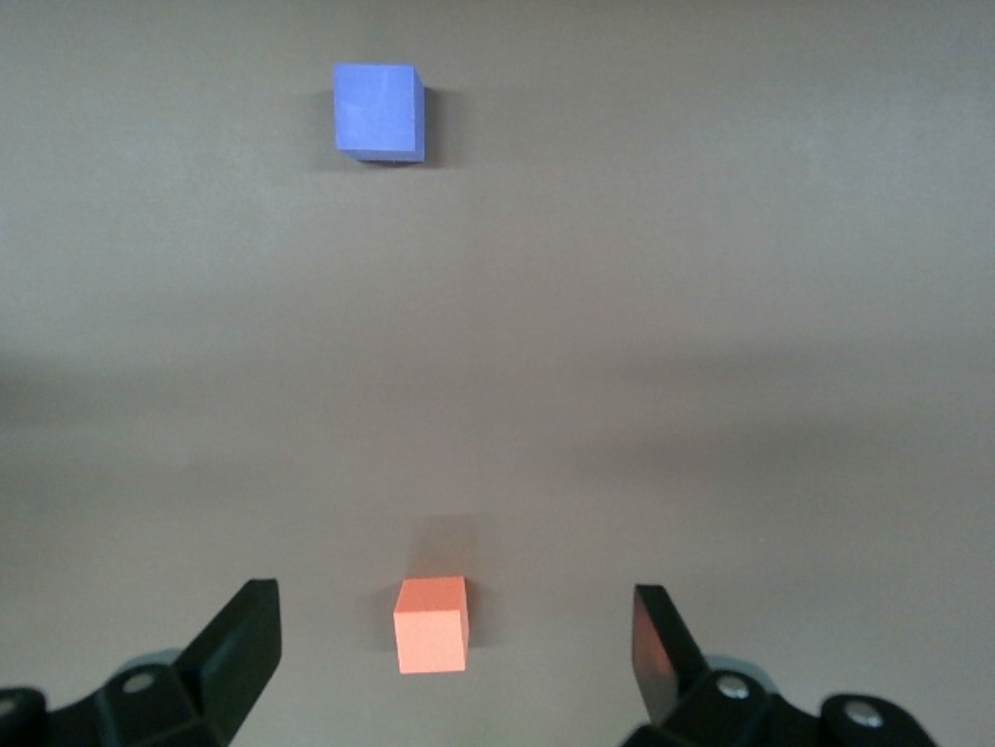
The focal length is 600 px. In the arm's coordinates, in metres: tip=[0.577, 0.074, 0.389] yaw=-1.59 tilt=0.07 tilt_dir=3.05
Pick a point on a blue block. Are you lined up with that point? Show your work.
Blue block: pixel (378, 97)
Where the gripper would land: (487, 360)
Gap right in the picture: about -0.077 m
Gap up in the picture: about 0.209 m
Picture right, in the arm's axes = (cos(yaw), sin(yaw)) = (cos(-1.59), sin(-1.59)) = (-0.019, -1.000)
Picture up, in the arm's axes = (-sin(yaw), cos(yaw)) = (1.000, -0.019)
Move = gap right * picture right + gap up * picture up = -0.077 * (-0.019, -1.000) + 0.209 * (1.000, -0.019) = (0.210, 0.073) m
New position = tip + move = (0.577, 0.074) + (0.210, 0.073) = (0.787, 0.147) m
Distance to move = sqrt(0.210^2 + 0.073^2) = 0.222 m
Lined up (within 0.02 m)? 0.222 >= 0.02, so no
